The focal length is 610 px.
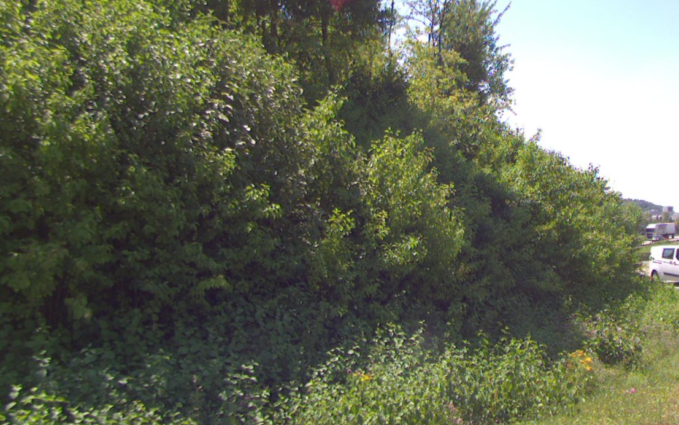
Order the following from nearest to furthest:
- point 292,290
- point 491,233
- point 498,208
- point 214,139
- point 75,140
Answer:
point 75,140 → point 214,139 → point 292,290 → point 491,233 → point 498,208

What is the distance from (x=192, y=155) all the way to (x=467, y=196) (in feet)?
17.7

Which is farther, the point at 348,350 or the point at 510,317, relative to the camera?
the point at 510,317

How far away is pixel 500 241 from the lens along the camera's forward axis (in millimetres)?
10795

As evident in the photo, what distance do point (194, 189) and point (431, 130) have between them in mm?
8037

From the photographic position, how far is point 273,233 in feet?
25.5

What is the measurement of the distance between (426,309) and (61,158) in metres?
5.08

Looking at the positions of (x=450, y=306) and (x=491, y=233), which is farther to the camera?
(x=491, y=233)

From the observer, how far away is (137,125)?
21.8ft

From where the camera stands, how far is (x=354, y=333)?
7.42m

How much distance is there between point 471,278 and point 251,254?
4.54 metres

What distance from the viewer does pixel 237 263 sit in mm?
6884

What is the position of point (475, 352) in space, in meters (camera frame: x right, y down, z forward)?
(1.86, 1.83, 8.08)

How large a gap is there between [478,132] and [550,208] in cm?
520

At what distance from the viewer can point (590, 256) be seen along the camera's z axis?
11800 millimetres

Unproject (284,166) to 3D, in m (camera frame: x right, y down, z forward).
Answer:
(-0.64, -0.52, 7.54)

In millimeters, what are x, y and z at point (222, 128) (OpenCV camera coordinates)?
(-1317, -917, 7288)

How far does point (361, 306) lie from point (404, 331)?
649 millimetres

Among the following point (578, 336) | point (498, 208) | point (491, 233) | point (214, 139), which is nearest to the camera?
point (214, 139)

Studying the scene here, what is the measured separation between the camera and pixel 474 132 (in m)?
16.6

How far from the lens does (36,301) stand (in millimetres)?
6386

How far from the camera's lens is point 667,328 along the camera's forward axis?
11525mm
